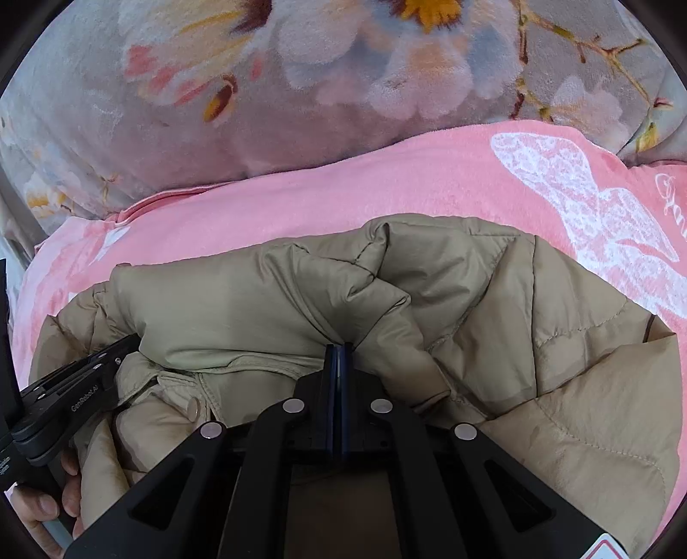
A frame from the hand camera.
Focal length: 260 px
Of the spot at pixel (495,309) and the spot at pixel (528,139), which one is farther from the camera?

The spot at pixel (528,139).

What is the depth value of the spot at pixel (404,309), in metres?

0.105 metres.

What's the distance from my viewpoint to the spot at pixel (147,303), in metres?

0.126 metres.

